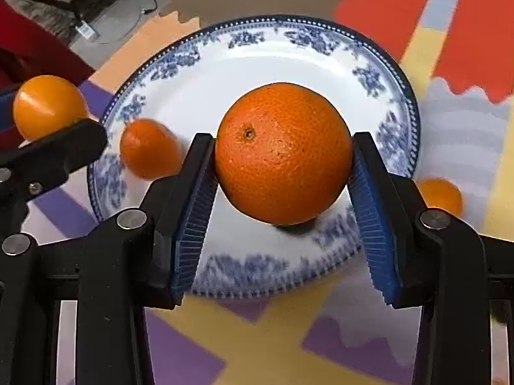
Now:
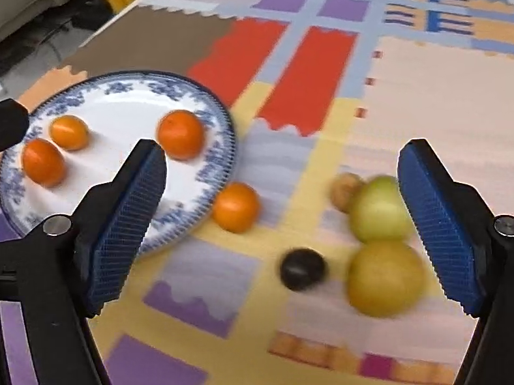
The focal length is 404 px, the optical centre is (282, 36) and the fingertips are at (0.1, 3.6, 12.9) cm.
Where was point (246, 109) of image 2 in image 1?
[418, 65]
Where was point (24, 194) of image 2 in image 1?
[125, 192]
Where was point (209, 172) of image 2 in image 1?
[387, 160]
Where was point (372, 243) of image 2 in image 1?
out of view
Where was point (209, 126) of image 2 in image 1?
[378, 91]
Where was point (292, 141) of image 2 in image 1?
[482, 109]
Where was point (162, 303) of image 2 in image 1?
[328, 348]
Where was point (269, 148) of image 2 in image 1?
[456, 120]
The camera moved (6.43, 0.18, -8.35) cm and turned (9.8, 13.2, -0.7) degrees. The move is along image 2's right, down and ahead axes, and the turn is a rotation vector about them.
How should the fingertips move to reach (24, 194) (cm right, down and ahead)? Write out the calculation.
Same point in image 1: (125, 192)
Lens distortion: too large to triangulate
Depth ~ 25.9 cm
Right of the camera ~ -20.9 cm
Down from the camera ~ 12.8 cm
Offset = (right, down, depth) - fingertips = (-20.9, 12.8, 25.9) - (0.1, 3.6, 12.9) = (-21.0, 9.2, 13.0) cm
Would closing now pinch that exact spot? no
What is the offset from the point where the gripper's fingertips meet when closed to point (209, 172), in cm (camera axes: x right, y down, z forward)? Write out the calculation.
Same point in image 1: (387, 160)
Lens distortion: too large to triangulate
Depth ~ 28.9 cm
Right of the camera ~ -5.5 cm
Down from the camera ~ 10.3 cm
Offset = (right, down, depth) - fingertips = (-5.5, 10.3, 28.9) - (0.1, 3.6, 12.9) = (-5.6, 6.7, 16.0) cm
Would closing now pinch that exact spot? no
